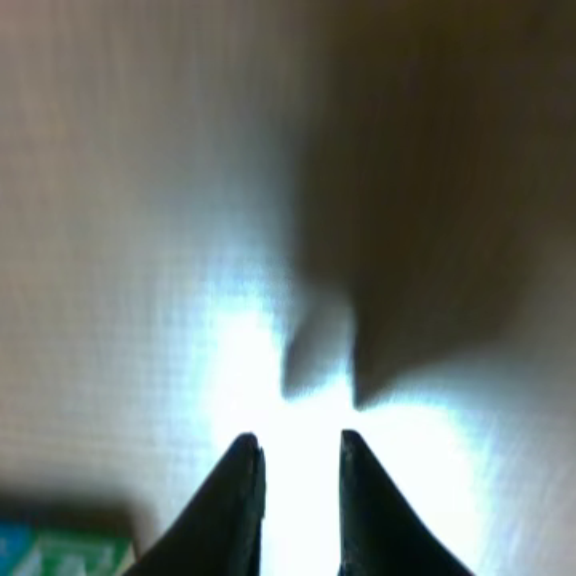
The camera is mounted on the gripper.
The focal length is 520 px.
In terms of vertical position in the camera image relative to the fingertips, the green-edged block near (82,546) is further down.
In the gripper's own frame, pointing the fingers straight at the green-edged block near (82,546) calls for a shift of 0.05 meters to the left and 0.05 meters down.
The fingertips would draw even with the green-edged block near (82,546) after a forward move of 0.02 meters.
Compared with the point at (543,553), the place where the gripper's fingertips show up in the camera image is higher.
